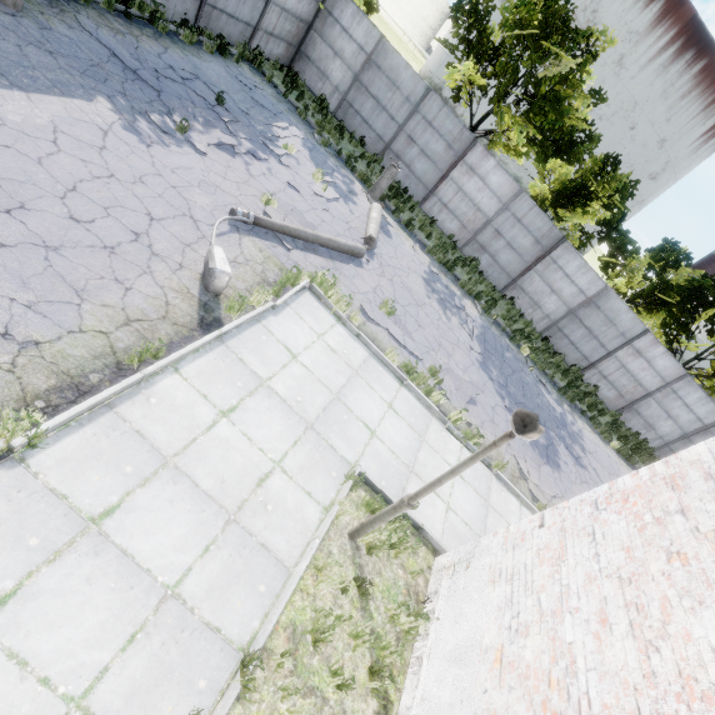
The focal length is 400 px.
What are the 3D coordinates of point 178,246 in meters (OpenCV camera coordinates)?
(-3.08, -1.90, 7.13)

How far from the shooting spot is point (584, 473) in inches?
504

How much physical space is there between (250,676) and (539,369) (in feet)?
51.5

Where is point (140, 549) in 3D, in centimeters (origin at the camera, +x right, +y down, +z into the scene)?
(-218, 194, 405)

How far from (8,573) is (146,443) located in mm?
1633

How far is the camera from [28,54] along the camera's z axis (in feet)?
25.5

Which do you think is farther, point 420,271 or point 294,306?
point 420,271

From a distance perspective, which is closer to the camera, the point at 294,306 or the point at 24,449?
the point at 24,449

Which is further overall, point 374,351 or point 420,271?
point 420,271

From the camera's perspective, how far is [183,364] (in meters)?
5.72

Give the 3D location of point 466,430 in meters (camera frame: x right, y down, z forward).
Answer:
(2.55, 1.71, 9.12)

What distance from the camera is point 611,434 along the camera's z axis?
53.4ft

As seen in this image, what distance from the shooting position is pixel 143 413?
4.93 meters

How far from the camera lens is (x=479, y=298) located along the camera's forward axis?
1645 centimetres

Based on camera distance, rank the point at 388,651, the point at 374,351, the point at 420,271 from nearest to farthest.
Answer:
the point at 388,651, the point at 374,351, the point at 420,271

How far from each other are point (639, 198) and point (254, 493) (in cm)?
9463

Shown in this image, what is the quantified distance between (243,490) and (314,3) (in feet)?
67.2

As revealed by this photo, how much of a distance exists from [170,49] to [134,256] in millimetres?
9157

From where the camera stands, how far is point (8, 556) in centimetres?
345

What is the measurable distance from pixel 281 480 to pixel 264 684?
2.25 m

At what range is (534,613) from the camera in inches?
164

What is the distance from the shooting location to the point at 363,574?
17.8 feet

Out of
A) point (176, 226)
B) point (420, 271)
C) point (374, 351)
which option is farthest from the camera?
point (420, 271)
